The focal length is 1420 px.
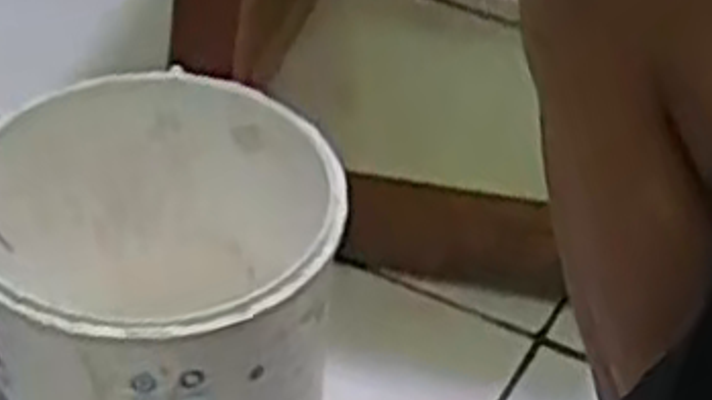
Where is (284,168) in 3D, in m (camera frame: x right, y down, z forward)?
(-0.038, -0.017, 0.746)

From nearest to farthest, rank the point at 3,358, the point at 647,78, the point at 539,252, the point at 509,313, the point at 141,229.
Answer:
the point at 647,78 < the point at 3,358 < the point at 141,229 < the point at 509,313 < the point at 539,252

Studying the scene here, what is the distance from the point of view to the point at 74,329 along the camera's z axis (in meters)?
0.582

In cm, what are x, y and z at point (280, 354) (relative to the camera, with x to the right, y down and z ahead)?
(-3.4, 7.0, 63.8)

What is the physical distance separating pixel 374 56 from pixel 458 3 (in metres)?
0.129

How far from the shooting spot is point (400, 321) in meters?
0.890

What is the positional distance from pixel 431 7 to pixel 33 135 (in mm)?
470

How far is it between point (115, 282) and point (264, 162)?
10.2 centimetres

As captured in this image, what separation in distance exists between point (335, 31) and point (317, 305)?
0.427 m

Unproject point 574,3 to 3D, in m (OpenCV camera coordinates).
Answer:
(0.065, -0.058, 0.426)

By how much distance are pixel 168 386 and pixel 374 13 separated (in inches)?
19.99

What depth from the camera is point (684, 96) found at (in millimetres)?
419

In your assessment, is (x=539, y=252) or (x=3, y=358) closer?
(x=3, y=358)

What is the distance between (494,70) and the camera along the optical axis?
1.071 metres

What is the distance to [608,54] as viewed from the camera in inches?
16.55

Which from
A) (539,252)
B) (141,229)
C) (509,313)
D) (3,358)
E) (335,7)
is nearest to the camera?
(3,358)

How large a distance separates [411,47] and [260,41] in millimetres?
169

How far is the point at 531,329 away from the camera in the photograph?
2.860 ft

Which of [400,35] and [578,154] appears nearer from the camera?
[578,154]

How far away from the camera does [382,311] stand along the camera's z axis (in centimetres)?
87.6

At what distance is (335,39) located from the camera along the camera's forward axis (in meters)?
1.013

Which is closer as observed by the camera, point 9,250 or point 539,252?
point 9,250

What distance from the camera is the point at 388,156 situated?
978 millimetres
